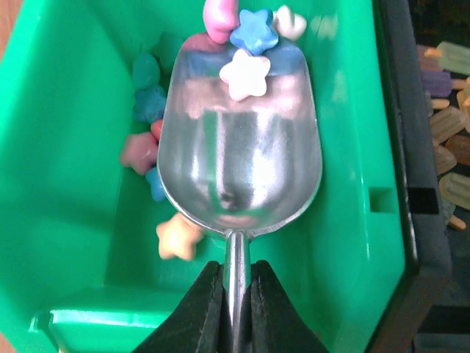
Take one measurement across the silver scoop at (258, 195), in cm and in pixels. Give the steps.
Real span ≈ 5.2 cm
Endpoints: (165, 190), (312, 198)
Apparent span = √((312 − 165)² + (198 − 190)²) = 147 px
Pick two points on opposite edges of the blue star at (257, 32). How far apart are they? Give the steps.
Real span ≈ 2.1 cm
Endpoints: (232, 32), (276, 32)
Apparent span = 276 − 232 = 44 px
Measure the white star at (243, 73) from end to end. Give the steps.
Real span ≈ 2.3 cm
Endpoints: (239, 100), (247, 53)
Apparent span = √((247 − 239)² + (100 − 53)²) = 48 px
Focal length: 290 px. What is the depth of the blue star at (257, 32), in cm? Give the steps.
Distance from the camera = focal length × real span / apparent span = 290 × 2.1 / 44 = 13.8 cm
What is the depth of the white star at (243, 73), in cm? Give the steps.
Distance from the camera = focal length × real span / apparent span = 290 × 2.3 / 48 = 13.9 cm
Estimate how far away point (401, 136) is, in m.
0.078
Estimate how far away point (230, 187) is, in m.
0.117
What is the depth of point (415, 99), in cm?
8.1
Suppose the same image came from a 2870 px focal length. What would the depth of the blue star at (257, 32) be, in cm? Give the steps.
Distance from the camera = focal length × real span / apparent span = 2870 × 2.1 / 44 = 137.0 cm
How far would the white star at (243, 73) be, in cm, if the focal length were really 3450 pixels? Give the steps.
Distance from the camera = focal length × real span / apparent span = 3450 × 2.3 / 48 = 165.3 cm
